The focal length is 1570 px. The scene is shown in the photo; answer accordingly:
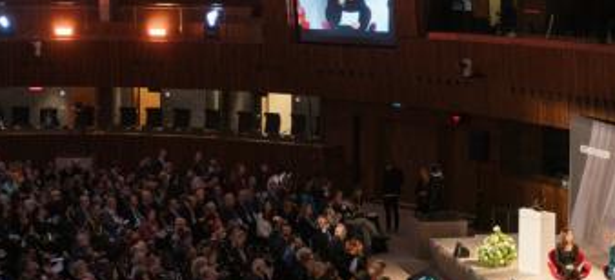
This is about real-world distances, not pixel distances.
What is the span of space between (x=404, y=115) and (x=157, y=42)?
443cm

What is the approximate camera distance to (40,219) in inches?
720

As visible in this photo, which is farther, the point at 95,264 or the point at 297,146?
the point at 297,146

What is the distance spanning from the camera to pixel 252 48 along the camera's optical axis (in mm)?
25362

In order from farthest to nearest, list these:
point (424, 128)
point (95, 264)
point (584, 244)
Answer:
point (424, 128)
point (584, 244)
point (95, 264)

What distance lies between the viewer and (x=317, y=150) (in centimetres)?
2503

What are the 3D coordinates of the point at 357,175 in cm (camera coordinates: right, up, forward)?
(80, -56, 2506)

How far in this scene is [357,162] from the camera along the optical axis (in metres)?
25.1

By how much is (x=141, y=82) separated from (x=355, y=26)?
165 inches

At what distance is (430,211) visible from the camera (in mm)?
21965

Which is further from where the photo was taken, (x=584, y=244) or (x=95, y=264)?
(x=584, y=244)

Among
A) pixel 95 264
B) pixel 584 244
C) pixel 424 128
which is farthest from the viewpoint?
pixel 424 128

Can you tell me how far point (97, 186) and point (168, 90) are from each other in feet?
24.1

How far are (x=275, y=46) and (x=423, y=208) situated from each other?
446 cm

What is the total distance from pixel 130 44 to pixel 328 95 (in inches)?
144

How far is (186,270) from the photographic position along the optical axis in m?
15.7

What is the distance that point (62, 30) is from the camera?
2614 centimetres

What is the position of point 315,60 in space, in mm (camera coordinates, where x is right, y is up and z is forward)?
(129, 1242, 24648)

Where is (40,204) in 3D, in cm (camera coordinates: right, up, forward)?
(-319, -77, 1895)

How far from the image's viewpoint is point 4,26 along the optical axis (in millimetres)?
25799

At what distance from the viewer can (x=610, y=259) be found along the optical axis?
52.4 ft

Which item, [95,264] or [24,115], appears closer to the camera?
[95,264]

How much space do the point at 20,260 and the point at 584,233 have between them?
7504 millimetres
